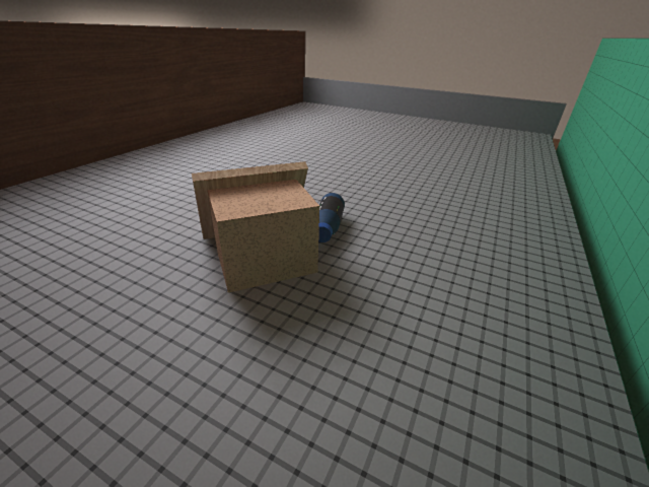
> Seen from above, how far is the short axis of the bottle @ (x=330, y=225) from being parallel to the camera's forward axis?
80°
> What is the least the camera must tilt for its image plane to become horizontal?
57°
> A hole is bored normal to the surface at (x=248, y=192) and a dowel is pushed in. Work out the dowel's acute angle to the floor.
90°
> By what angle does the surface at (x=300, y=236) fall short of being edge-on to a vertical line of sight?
0°
